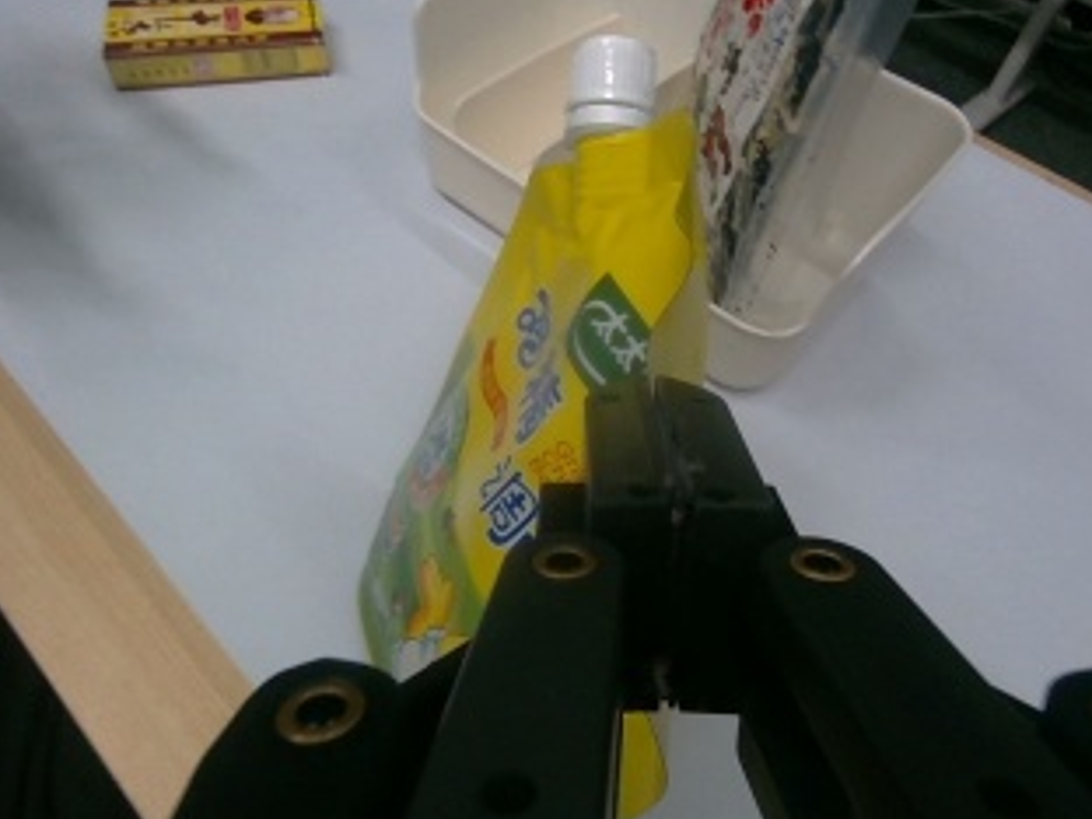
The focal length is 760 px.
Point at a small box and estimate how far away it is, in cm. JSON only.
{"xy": [232, 36], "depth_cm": 43.8}
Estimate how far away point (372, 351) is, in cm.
34.4
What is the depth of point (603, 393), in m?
0.117
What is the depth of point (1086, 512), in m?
0.326
